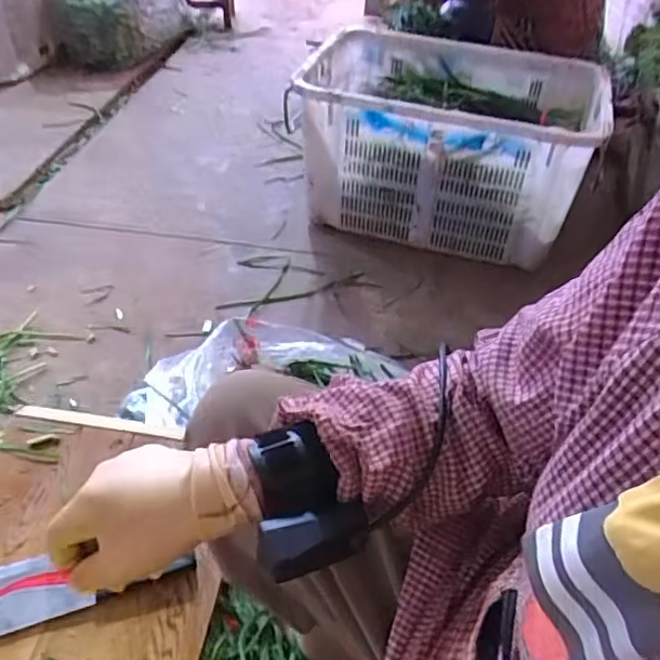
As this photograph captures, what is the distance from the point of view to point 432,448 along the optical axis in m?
0.434

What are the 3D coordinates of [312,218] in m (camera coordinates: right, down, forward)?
(-0.045, -0.284, 1.641)

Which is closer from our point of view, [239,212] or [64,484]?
[64,484]

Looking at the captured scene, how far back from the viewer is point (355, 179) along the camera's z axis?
152.8 cm

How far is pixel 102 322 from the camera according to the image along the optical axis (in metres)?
1.328

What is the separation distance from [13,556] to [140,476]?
1.141ft

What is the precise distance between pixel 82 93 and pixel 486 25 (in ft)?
4.627

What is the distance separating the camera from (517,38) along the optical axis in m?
1.744

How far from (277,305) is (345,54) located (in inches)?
27.01

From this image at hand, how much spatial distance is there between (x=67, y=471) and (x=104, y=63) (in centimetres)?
234.5

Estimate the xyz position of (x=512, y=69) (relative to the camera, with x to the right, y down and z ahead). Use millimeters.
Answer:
(471, -672, 1672)

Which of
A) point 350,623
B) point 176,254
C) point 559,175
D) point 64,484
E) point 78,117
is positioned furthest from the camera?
point 78,117

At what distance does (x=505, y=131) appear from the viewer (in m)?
1.299

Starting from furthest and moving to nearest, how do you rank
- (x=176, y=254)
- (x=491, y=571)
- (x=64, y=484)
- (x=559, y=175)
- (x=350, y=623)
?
1. (x=176, y=254)
2. (x=559, y=175)
3. (x=64, y=484)
4. (x=350, y=623)
5. (x=491, y=571)

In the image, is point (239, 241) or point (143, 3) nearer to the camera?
point (239, 241)

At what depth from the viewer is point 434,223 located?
1537mm

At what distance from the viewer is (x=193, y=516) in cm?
39.9

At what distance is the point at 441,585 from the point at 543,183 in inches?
42.20

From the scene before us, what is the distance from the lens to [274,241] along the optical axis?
1569 millimetres

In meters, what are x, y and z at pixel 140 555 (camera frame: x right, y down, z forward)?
(-0.118, 0.140, 0.401)

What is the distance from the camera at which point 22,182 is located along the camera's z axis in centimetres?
180.2

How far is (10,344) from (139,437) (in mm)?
622

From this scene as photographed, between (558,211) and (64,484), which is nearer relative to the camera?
(64,484)
